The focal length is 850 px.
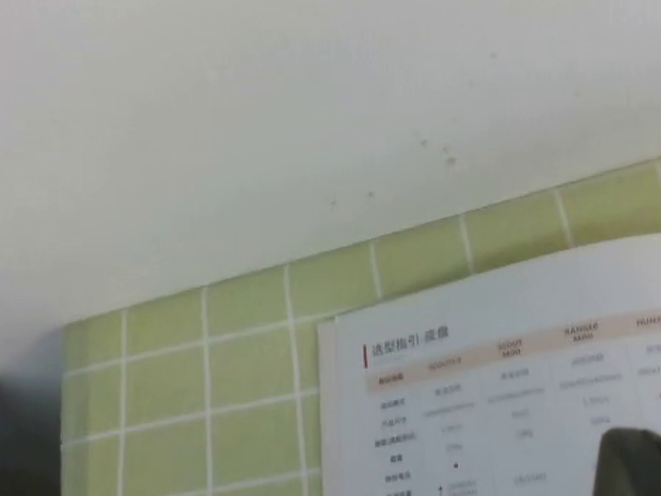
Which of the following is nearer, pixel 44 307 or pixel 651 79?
pixel 651 79

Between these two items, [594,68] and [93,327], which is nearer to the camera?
[594,68]

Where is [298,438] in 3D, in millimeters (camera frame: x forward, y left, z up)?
(433, 17, -98)

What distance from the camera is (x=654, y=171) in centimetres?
44.1

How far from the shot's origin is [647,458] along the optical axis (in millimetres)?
99

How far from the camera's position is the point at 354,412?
0.42 m

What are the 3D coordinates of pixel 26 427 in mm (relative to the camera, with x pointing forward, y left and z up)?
(624, 224, -132)

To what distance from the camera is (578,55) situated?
0.37 metres

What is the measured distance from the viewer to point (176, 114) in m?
0.37

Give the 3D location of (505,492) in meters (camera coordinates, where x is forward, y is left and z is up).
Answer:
(0.374, -0.077, -0.108)

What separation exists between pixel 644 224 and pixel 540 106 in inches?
3.44

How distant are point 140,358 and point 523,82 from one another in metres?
0.26

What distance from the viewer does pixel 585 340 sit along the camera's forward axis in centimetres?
39.8

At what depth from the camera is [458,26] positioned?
0.35 metres

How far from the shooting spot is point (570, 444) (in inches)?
14.79

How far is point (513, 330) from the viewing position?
0.41 m

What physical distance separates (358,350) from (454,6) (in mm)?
180

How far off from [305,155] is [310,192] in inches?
1.27

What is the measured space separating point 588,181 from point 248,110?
0.19 m

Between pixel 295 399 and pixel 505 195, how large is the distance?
0.16 m
